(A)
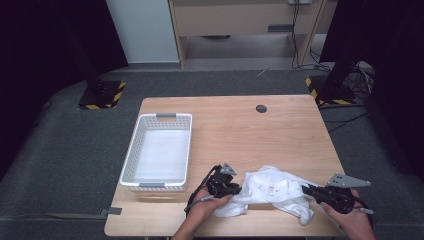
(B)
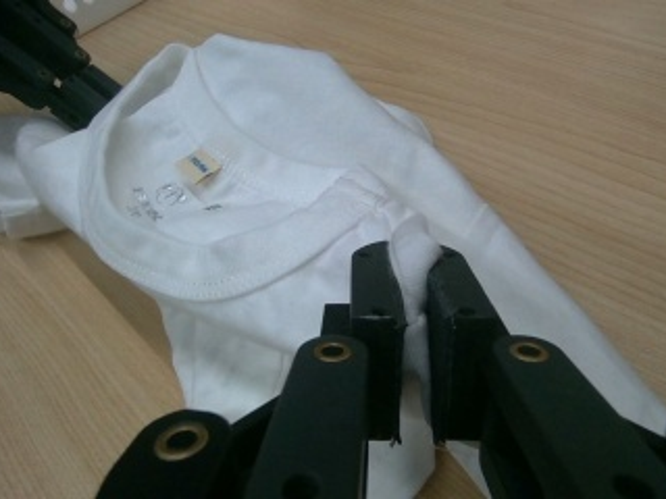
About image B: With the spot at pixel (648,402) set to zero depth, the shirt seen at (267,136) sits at 72 millimetres.
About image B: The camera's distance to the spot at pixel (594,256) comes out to 160 millimetres.
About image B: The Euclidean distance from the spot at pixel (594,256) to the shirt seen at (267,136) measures 131 millimetres.
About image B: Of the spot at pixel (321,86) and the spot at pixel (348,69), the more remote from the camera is the spot at pixel (348,69).
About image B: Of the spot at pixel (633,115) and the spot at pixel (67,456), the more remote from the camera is the spot at pixel (633,115).
